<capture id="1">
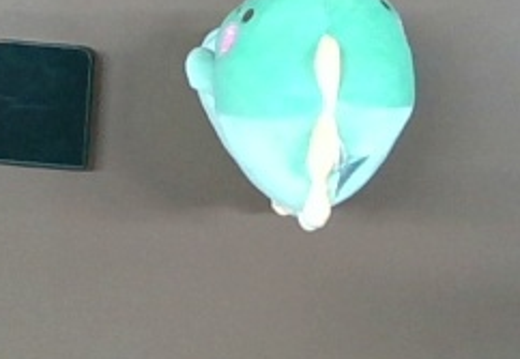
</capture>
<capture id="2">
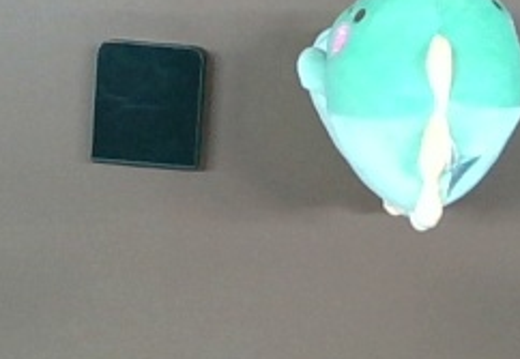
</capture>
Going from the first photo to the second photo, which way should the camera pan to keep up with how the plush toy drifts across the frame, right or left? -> Right
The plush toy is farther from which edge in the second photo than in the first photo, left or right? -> Left
